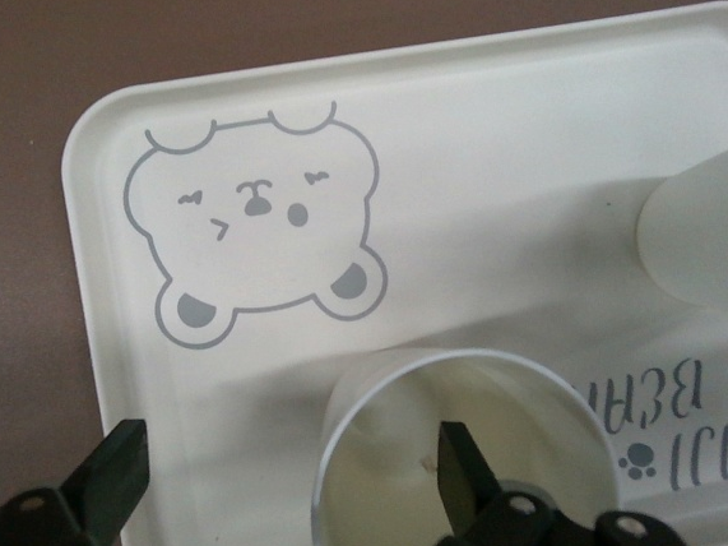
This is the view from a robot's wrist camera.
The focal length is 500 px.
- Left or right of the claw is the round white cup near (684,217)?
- right
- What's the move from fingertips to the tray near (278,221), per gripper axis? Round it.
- 1 cm to the left, then 8 cm up, then 4 cm forward
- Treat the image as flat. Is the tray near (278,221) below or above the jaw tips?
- above
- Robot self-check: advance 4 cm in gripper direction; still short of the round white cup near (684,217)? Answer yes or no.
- no
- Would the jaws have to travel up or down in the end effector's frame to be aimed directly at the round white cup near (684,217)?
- up
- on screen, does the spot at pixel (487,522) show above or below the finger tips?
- below
